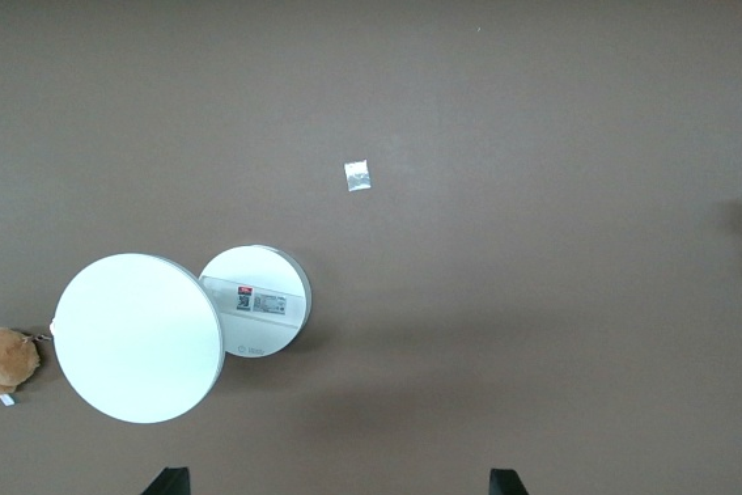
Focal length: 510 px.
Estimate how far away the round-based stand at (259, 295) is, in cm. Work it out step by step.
Physical size: about 11.4 cm
Edges: (242, 246), (279, 349)
Size in the image = sqrt((279 - 242)^2 + (349 - 246)^2) = 109 px
Distance from the camera = focal length * physical size / size in the image = 510 * 11.4 / 109 = 53.3 cm
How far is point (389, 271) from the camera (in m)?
0.551
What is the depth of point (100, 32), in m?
0.527
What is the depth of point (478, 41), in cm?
52.1
